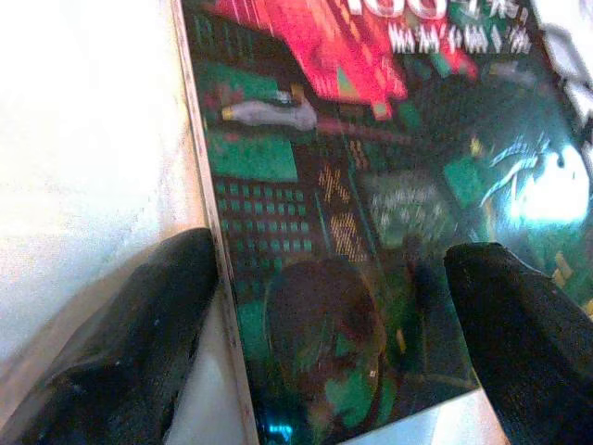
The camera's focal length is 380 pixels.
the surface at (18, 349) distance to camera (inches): 3
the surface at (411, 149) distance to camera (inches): 5
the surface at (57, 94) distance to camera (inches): 4
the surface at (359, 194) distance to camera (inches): 4
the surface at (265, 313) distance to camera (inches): 3
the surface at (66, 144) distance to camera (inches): 4
